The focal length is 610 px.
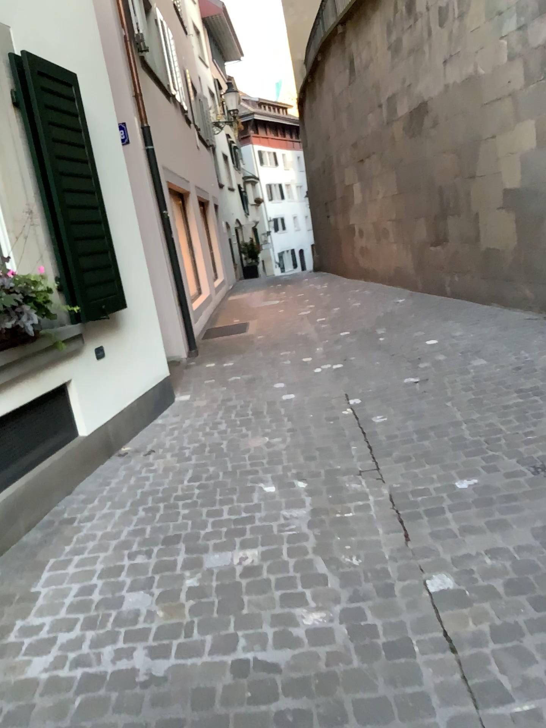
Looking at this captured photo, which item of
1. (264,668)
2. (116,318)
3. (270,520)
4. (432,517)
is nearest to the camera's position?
(264,668)

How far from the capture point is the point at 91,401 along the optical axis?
12.4ft

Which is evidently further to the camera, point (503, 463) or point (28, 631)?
point (503, 463)

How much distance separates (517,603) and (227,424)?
256 cm

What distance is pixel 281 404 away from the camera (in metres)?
4.55

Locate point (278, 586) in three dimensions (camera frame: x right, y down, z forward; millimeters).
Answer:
(27, 872, 2301)

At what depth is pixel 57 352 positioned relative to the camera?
333 centimetres

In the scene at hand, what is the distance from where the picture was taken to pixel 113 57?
4.93 m

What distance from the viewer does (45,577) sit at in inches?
101

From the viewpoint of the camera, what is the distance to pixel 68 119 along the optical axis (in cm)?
362

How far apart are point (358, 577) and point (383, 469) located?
38.4 inches

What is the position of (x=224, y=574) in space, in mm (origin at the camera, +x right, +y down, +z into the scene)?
(-187, 869, 2412)

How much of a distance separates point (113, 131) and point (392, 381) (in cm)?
281

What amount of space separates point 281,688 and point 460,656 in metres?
0.55

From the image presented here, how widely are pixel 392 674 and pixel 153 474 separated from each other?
6.60 ft

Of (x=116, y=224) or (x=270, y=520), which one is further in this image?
(x=116, y=224)

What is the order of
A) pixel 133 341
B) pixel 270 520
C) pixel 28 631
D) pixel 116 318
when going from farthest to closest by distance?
pixel 133 341
pixel 116 318
pixel 270 520
pixel 28 631

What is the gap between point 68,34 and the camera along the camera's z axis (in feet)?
13.3

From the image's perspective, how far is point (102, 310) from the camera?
3943 millimetres

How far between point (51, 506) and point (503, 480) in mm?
2287

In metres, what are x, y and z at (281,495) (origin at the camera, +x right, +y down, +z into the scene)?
(0.05, 0.70, 3.07)

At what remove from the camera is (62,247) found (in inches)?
139

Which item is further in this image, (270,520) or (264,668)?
(270,520)
